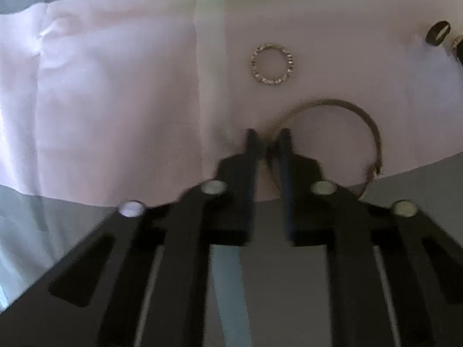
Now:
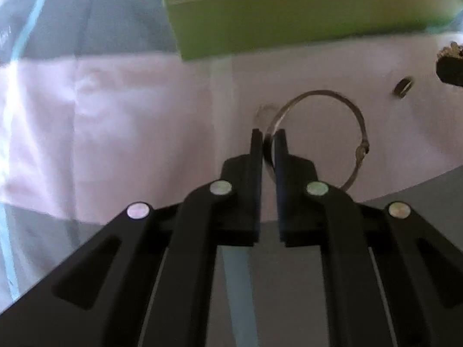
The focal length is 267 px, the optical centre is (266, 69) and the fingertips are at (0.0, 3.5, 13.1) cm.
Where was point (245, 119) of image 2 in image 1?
[238, 66]
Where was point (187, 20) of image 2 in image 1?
out of view
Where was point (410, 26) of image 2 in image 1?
out of view
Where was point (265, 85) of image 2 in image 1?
[265, 21]
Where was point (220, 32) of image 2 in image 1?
out of view
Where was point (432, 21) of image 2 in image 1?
out of view
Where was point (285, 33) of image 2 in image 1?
out of view
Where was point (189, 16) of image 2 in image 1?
out of view
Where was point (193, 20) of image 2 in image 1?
out of view
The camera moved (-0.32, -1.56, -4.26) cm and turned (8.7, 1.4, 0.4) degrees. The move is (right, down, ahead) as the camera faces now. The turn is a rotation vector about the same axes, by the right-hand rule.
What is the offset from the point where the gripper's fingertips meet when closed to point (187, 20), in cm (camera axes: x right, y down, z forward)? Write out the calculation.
Same point in image 1: out of view, so can't triangulate
Depth ≈ 15.1 cm
Right of the camera ≈ -4.7 cm
Down from the camera ≈ -2.9 cm
From the fingertips = (right, down, depth) - fingertips = (-4.7, -2.9, 15.1) - (0.0, 3.5, 13.1) = (-4.7, -6.4, 2.0) cm
Is that point where the fingertips would close? no
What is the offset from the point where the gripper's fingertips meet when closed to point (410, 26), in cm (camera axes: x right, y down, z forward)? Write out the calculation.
Same point in image 1: out of view, so can't triangulate
Depth ≈ 22.5 cm
Right of the camera ≈ 13.7 cm
Down from the camera ≈ -4.1 cm
From the fingertips = (right, down, depth) - fingertips = (13.7, -4.1, 22.5) - (0.0, 3.5, 13.1) = (13.7, -7.6, 9.4) cm
Is that point where the fingertips would close? no
